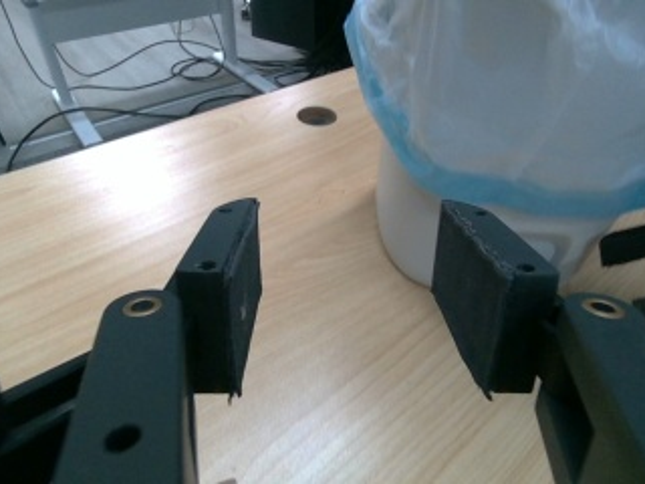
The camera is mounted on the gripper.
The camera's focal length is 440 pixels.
In this image, the depth of point [625, 255] is roughly 11.6 in.
The camera is separated from point [220, 49] by 87.1 in.
Seen from the camera, point [428, 307] lies at a depth of 13.1 in.
The estimated depth of point [408, 25] from the camera is 9.8 in.
Of point [514, 247] and point [21, 91], the lower depth value goes to point [514, 247].
